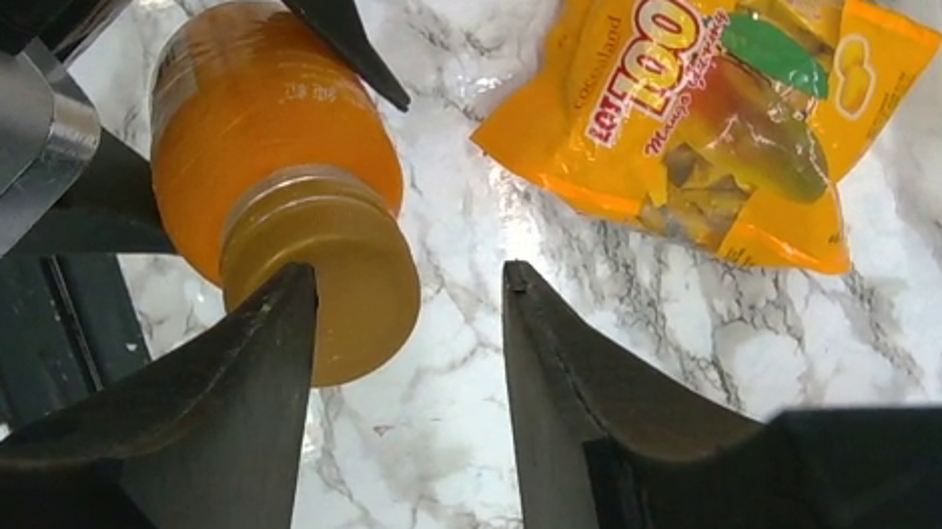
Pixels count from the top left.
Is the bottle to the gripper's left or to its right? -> Left.
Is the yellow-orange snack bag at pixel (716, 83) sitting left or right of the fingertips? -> Right.
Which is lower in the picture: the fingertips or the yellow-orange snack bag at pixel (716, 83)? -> The fingertips.
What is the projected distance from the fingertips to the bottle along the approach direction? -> 1.4in.
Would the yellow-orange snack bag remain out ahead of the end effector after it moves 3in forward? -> Yes.
